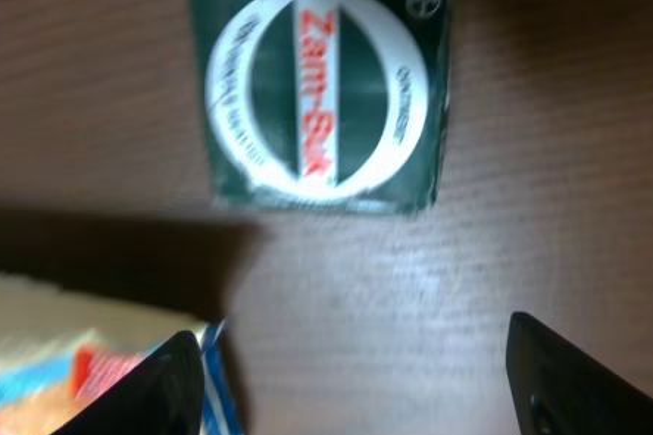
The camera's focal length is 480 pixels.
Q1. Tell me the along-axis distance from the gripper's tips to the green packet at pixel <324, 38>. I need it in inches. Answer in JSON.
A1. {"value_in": 2}

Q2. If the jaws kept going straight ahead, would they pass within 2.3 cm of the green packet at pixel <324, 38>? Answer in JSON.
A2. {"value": false}

